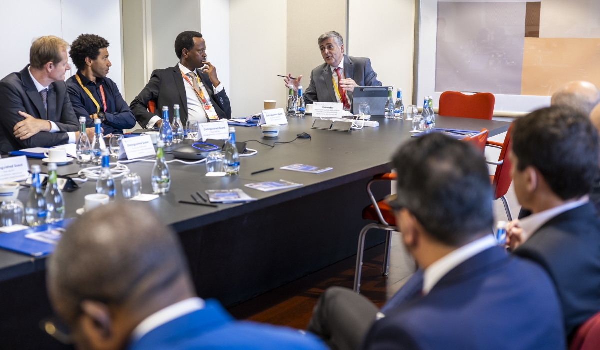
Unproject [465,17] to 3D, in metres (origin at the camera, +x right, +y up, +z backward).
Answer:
(1.91, 1.82, -6.50)

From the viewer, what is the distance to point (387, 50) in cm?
688

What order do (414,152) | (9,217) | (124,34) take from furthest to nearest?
(124,34)
(9,217)
(414,152)

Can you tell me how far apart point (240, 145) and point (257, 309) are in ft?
2.83

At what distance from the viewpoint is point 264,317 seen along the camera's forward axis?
2.84 meters

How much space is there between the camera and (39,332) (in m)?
2.04

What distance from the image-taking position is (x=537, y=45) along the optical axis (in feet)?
20.3

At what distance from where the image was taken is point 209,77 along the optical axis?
501 centimetres

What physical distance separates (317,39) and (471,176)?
6.25m

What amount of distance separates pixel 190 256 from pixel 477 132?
2.11 meters

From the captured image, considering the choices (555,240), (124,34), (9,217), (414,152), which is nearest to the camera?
(414,152)

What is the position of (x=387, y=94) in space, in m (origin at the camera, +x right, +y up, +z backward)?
(0.76, 0.70, -4.86)

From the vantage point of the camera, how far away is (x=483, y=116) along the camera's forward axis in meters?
5.09

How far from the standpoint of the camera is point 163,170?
2107 mm

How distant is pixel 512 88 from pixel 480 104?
1.54 meters

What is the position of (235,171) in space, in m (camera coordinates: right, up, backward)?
(-0.28, 0.02, -2.46)

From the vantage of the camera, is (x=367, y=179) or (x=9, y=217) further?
(x=367, y=179)

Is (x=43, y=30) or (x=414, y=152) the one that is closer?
(x=414, y=152)

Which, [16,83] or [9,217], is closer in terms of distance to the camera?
[9,217]

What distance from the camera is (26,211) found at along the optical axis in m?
1.77

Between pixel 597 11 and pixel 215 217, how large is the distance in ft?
18.2

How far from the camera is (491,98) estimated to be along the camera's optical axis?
198 inches

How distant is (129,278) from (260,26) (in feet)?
22.9
